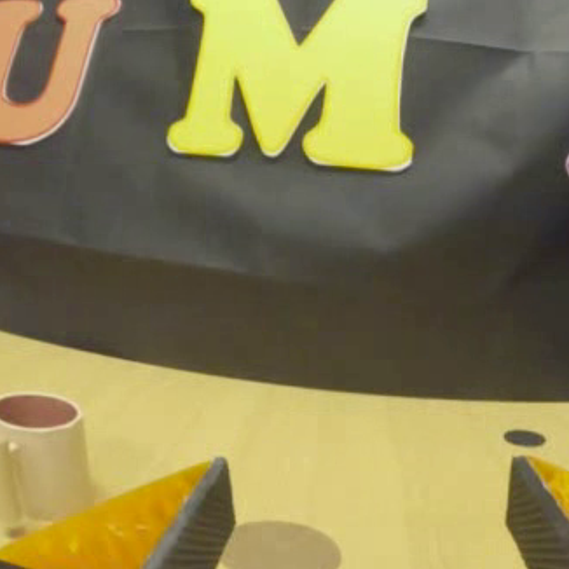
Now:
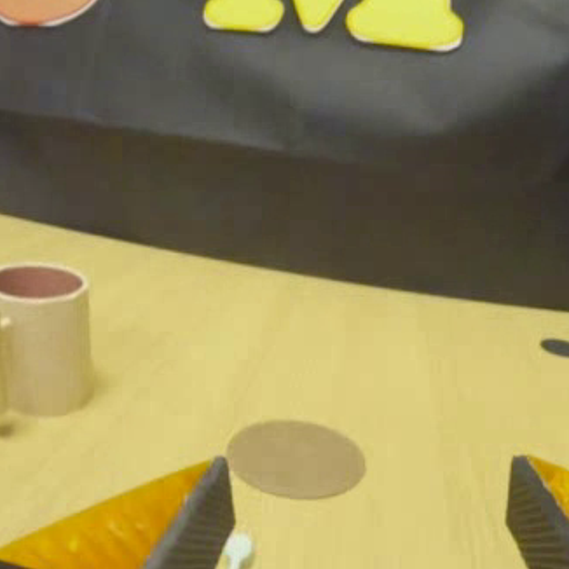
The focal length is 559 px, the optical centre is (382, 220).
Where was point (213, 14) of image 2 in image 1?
[176, 139]
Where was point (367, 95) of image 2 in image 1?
[325, 217]
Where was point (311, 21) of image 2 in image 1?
[269, 146]
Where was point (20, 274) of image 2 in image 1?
[18, 402]
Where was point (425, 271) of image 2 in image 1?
[391, 374]
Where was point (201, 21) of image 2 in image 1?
[165, 146]
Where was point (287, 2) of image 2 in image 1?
[245, 127]
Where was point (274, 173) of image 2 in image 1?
[243, 289]
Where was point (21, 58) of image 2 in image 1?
out of view
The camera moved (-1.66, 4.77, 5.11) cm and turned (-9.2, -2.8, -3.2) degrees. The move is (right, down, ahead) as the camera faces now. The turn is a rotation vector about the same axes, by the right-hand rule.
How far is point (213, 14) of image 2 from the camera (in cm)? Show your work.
In image 1: (176, 139)
Lens distortion: too large to triangulate
Depth by eye ≈ 71.5 cm
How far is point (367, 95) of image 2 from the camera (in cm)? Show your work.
In image 1: (325, 217)
Lens distortion: too large to triangulate
Depth by eye ≈ 71.0 cm
